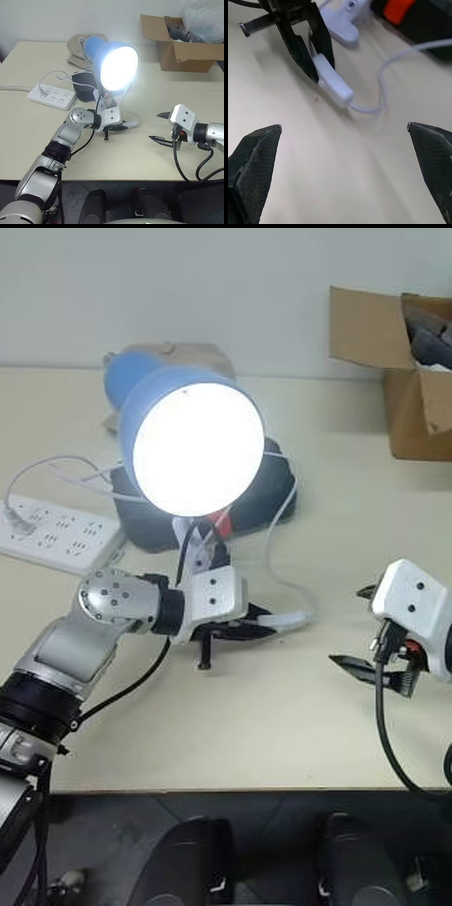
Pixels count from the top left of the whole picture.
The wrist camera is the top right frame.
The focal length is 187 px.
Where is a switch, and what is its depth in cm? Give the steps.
Location: (333, 85)
Endpoints: (312, 59), (348, 103)
Apparent size = √((348 - 312)² + (103 - 59)²) = 57 px
Physical size ≈ 6.2 cm
Distance = focal length · physical size / apparent size = 187 · 6.2 / 57 = 20.3 cm
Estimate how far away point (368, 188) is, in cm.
18.9
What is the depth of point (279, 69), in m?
0.241
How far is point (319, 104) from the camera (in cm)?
22.9
